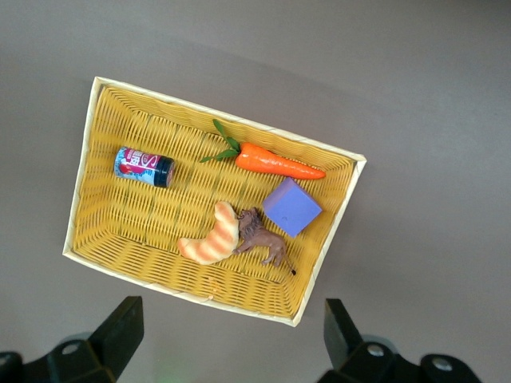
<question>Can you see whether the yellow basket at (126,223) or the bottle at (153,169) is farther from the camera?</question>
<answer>the yellow basket</answer>
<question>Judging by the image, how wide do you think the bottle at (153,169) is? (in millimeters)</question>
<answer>41 millimeters</answer>
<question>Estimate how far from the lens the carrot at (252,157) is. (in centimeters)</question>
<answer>46.0 centimeters</answer>
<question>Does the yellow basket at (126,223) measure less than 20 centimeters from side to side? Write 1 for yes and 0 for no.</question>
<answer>0</answer>
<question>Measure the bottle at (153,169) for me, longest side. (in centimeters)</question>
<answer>8.5 centimeters</answer>
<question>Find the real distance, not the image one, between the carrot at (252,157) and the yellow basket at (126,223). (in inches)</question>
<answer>9.7 inches</answer>
